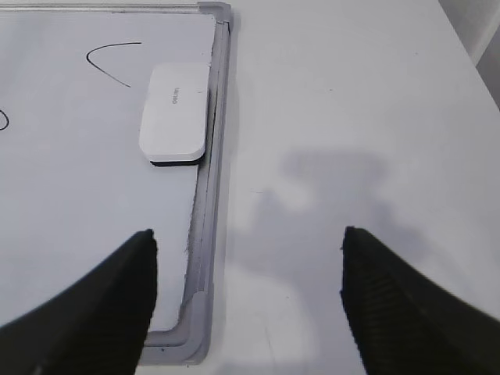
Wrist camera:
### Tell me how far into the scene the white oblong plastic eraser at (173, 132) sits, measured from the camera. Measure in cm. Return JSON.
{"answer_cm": 35.8}

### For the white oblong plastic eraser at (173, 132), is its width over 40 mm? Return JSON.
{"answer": true}

